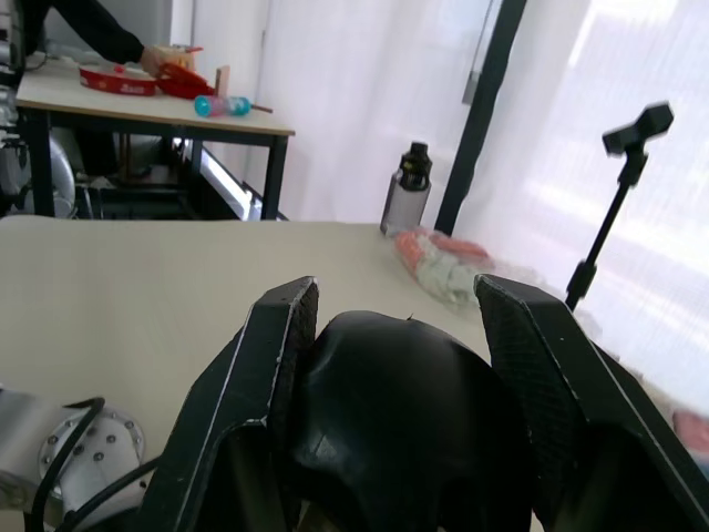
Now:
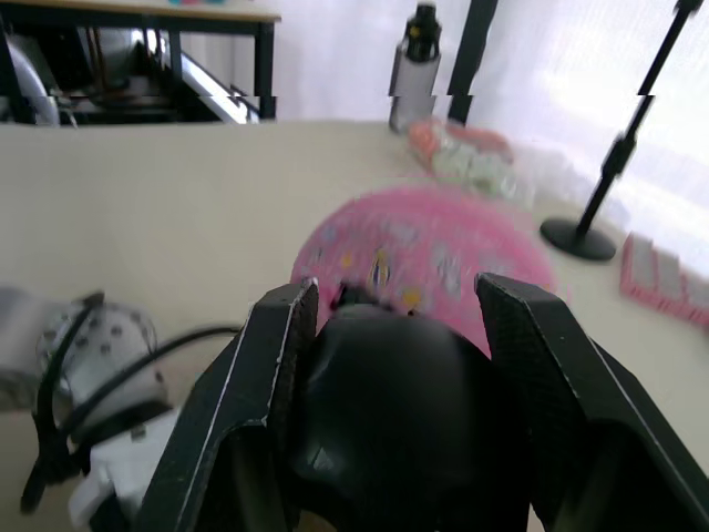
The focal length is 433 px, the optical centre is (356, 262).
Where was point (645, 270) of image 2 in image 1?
hidden
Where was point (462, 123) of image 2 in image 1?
[447, 235]
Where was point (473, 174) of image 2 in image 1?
[453, 284]
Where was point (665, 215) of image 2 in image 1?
[631, 337]
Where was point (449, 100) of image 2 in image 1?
[438, 215]
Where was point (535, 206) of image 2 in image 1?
hidden
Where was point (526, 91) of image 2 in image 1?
[506, 214]
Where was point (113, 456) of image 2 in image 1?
out of view
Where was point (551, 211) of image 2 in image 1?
hidden
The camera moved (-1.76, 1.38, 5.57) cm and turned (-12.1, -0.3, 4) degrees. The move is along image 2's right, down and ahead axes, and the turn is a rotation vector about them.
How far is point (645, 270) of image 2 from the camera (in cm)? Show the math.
Same point in image 1: hidden, so can't triangulate
Estimated depth ≈ 53.5 cm
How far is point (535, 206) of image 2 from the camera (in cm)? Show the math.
Same point in image 1: hidden, so can't triangulate
Estimated depth ≈ 64.7 cm
